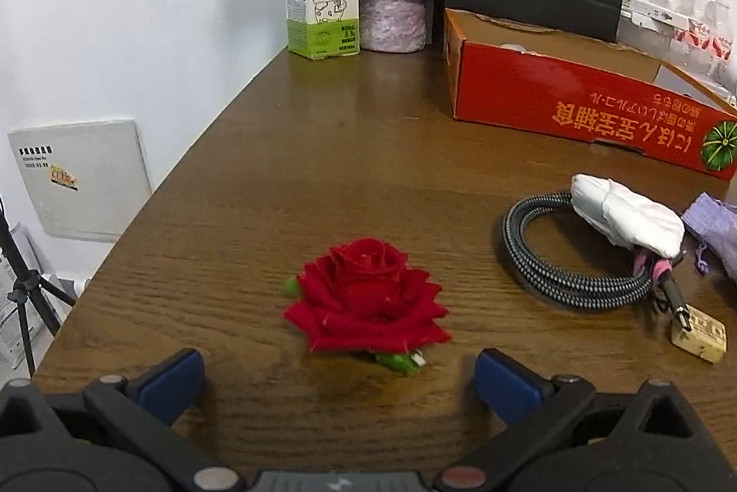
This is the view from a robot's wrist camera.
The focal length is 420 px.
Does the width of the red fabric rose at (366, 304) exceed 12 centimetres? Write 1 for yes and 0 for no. 0
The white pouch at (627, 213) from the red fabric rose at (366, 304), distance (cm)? Looks like 14.6 centimetres.
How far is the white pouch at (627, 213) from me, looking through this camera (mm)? The camera is 179 millimetres from the white pouch at (627, 213).
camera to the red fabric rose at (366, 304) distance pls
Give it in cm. Looks like 14.5 centimetres.
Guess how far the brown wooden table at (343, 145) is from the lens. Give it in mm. 307 millimetres or so.
